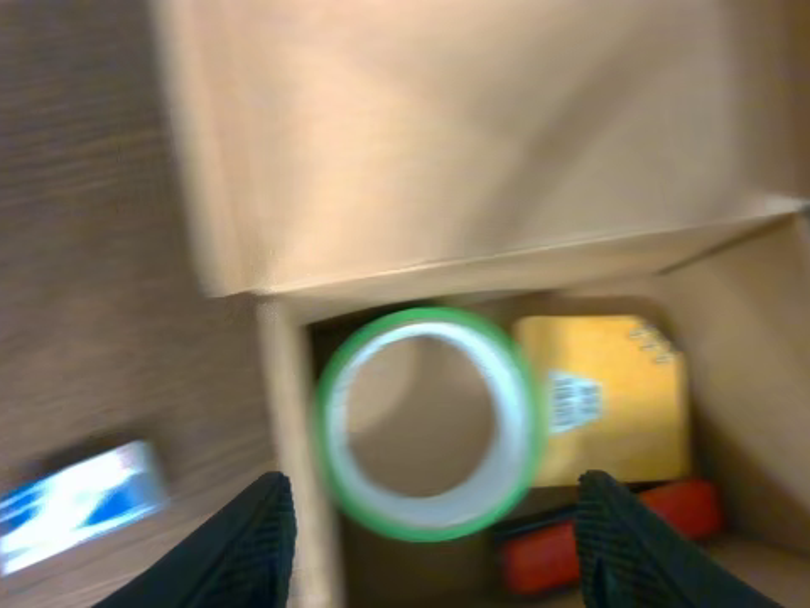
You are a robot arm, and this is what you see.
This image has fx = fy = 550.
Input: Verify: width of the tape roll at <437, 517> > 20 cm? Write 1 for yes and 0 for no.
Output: 0
